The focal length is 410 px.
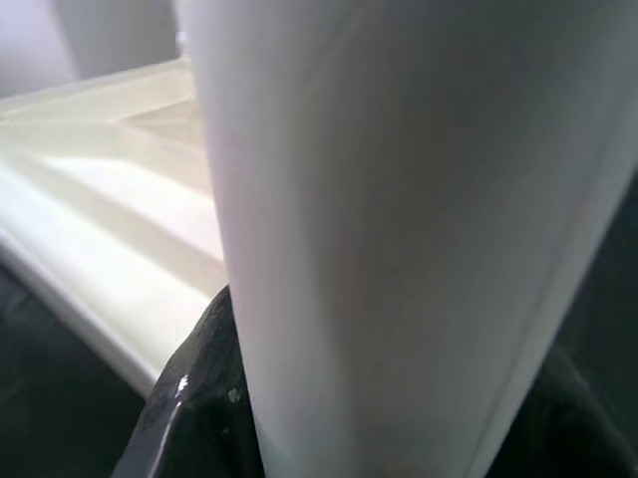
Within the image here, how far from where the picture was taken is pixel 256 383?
61 millimetres

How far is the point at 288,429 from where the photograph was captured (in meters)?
0.059

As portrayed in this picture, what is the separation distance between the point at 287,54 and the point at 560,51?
0.112ft

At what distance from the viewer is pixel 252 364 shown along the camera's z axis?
2.43 inches

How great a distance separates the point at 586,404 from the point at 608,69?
0.164ft

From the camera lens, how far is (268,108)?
0.185ft

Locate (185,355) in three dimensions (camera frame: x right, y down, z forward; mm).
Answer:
(-20, 19, 61)

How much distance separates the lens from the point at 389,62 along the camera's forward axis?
48 millimetres

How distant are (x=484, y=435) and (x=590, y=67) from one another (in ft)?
0.180

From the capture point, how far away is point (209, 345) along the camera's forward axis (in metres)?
0.062

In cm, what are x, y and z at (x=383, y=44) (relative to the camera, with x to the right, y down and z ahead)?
(0.7, -2.2, 4.7)

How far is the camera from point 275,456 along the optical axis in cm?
6.1

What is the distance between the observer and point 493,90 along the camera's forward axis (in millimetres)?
48

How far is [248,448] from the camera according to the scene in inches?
2.37

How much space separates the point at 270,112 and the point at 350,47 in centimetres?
1.4

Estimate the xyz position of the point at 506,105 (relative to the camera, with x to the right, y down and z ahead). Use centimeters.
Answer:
(2.3, -1.6, 4.9)
